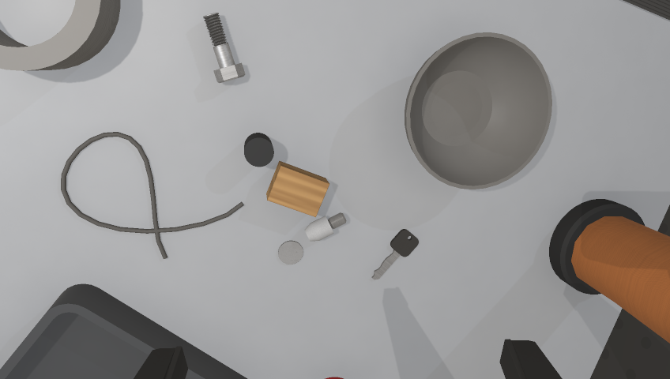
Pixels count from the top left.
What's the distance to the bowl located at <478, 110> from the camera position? 404 mm.
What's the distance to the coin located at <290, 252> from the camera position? 408 mm.
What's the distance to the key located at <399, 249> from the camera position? 424 mm.
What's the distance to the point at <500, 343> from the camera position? 473 mm.
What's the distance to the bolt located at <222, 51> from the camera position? 346 mm.
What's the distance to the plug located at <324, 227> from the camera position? 392 mm.
